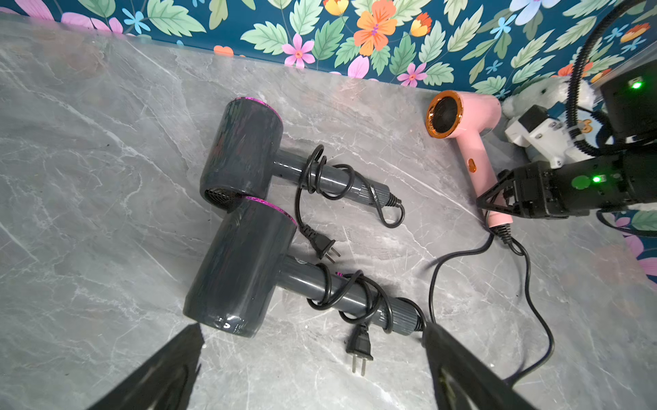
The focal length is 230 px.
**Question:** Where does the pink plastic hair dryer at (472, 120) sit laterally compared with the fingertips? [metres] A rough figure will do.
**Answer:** 0.26 metres to the right, roughly.

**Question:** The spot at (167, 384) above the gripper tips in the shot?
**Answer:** No.

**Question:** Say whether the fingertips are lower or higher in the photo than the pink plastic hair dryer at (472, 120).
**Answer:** In the photo, the fingertips appear lower than the pink plastic hair dryer at (472, 120).

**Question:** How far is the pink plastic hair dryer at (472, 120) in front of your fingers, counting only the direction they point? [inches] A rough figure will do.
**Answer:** 14 inches along the approach axis.

